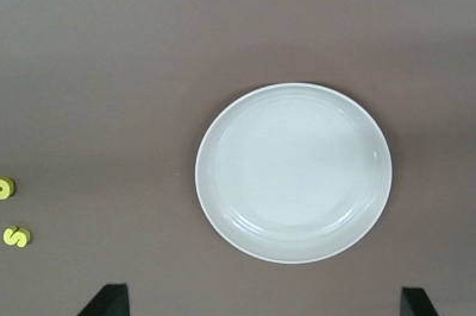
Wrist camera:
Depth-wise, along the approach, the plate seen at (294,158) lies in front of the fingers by 12.4 inches.
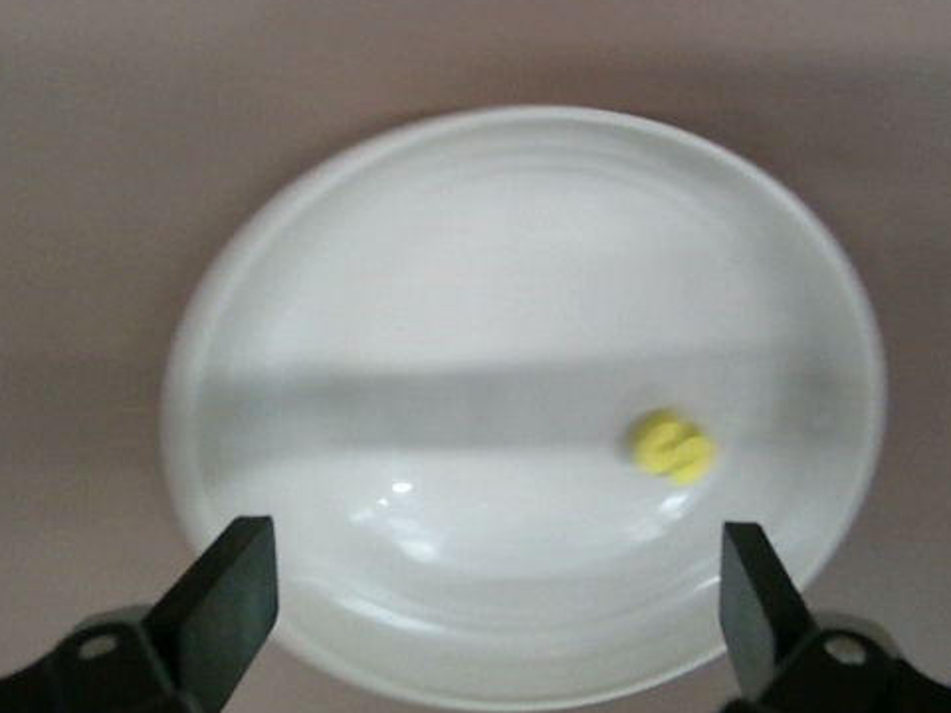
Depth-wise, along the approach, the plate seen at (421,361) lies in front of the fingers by 2.5 inches.
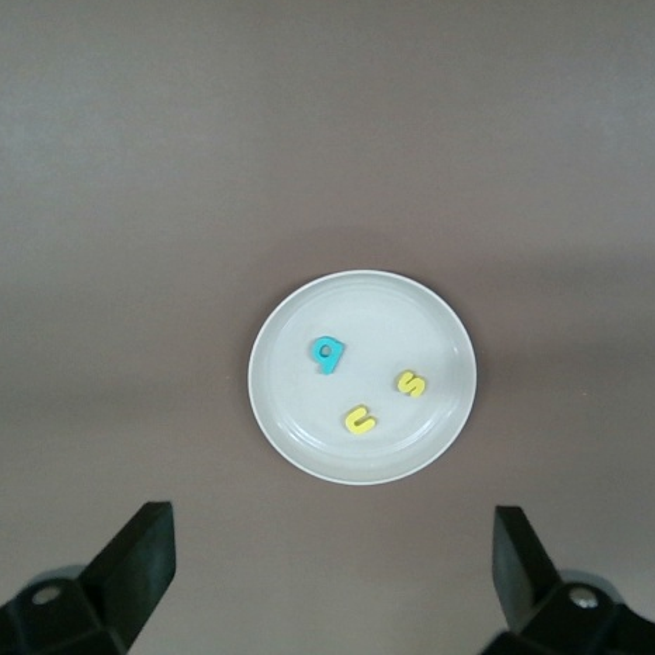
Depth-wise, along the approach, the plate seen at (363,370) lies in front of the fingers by 12.8 inches.
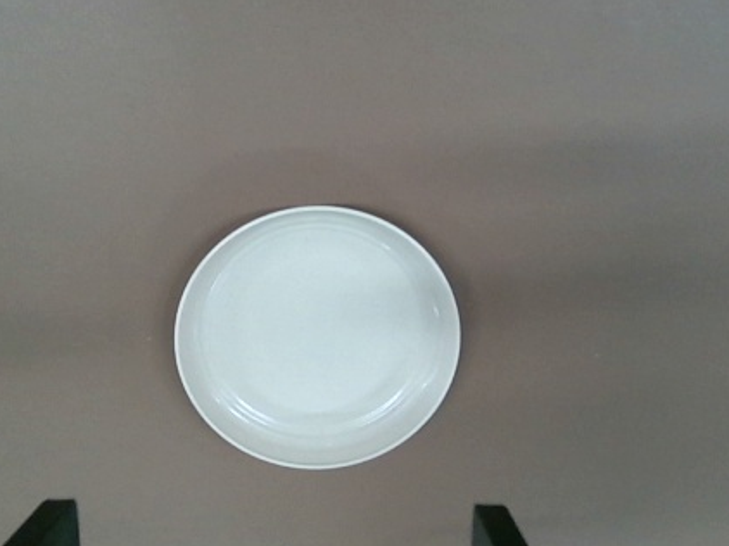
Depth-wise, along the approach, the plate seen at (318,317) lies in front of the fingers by 12.4 inches.
